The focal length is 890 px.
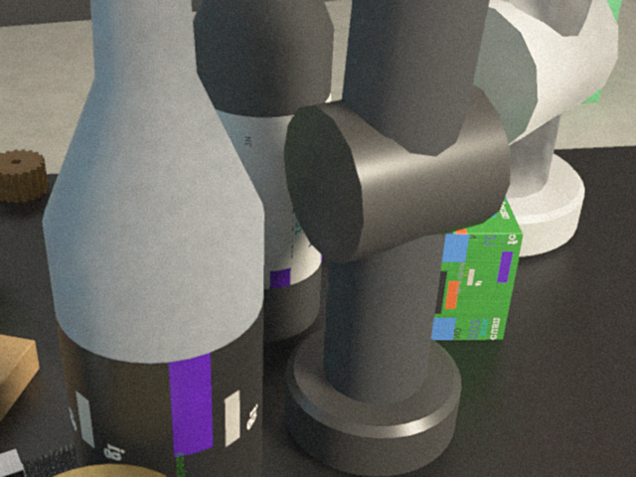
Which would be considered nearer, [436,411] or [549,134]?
[436,411]

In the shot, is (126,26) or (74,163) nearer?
(126,26)

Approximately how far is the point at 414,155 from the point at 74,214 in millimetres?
152

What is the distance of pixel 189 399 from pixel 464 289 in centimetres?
25.9

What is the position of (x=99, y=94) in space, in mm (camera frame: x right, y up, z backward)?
(-67, 44, -277)

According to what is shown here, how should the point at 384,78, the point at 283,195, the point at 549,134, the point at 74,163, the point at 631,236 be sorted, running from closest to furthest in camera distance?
1. the point at 74,163
2. the point at 384,78
3. the point at 283,195
4. the point at 549,134
5. the point at 631,236

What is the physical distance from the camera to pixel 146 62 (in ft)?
0.875

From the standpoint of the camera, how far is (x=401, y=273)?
0.411 metres

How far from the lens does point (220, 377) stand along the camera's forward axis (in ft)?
1.035

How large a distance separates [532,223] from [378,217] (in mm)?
276

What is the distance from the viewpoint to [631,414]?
0.506 m

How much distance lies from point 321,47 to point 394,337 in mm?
153

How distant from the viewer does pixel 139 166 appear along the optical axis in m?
0.275

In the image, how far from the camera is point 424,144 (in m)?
0.374

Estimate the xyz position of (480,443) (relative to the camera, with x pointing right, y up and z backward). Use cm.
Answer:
(8.8, -11.1, -48.2)

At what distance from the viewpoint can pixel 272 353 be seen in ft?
1.764

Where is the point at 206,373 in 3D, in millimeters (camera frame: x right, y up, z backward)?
(-39, -47, -310)

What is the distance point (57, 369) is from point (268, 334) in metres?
0.125

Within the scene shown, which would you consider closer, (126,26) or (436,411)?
(126,26)

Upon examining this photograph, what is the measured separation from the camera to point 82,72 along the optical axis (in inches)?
110.08

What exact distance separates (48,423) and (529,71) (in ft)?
1.148

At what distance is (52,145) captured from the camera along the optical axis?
2.373 m

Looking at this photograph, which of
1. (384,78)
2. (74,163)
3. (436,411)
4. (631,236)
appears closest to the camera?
(74,163)
